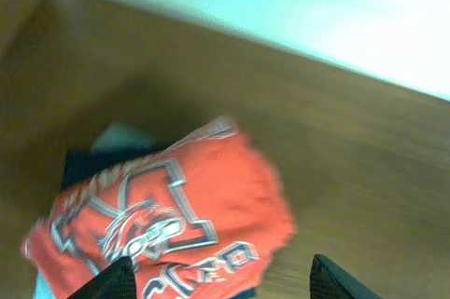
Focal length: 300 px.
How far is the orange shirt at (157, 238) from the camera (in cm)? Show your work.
Actual span ~ 25.3 cm
Endpoints: (53, 291), (277, 179)
Span in the image = sqrt((277 - 53)**2 + (291 - 179)**2) = 250 px
Distance from the camera = focal length * actual span / span in the image = 300 * 25.3 / 250 = 30.4 cm
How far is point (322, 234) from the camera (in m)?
0.466
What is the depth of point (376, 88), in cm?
56.9
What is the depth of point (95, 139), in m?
0.473
